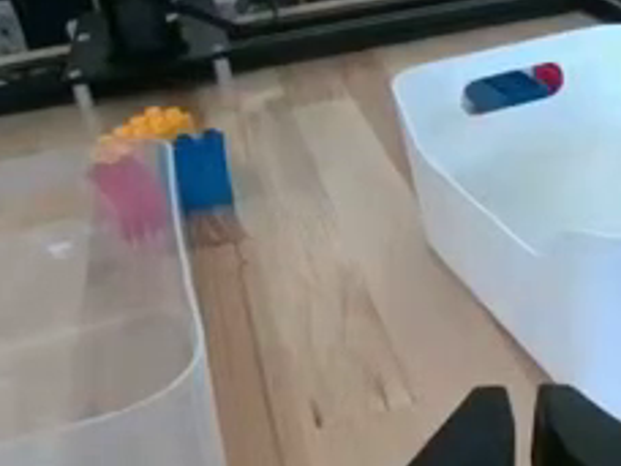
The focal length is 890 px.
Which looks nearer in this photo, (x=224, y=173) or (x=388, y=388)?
(x=388, y=388)

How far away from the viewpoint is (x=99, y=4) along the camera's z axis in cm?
74.4

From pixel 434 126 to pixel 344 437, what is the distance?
0.558ft

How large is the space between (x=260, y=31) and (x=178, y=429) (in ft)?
1.852

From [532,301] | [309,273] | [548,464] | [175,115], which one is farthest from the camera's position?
[175,115]

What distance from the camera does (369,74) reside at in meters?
0.673

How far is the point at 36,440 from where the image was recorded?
0.218 metres

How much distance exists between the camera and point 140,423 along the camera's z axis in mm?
224

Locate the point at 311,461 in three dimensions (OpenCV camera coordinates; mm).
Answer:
(1, 82, 314)

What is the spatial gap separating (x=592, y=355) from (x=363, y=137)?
11.85 inches

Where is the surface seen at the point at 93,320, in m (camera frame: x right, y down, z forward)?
(-0.098, 0.041, 0.423)

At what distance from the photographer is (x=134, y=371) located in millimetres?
379

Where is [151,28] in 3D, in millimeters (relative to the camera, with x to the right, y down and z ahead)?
(-119, -156, 706)

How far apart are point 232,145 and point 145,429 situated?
380 millimetres

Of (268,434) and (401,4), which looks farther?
(401,4)

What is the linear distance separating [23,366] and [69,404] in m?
0.042

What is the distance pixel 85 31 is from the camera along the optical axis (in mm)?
771

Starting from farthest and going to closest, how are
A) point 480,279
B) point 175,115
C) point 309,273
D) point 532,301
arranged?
1. point 175,115
2. point 309,273
3. point 480,279
4. point 532,301

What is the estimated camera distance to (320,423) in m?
0.331

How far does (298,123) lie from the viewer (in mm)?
608

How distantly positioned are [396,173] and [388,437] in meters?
0.227

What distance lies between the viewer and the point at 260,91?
0.676 meters
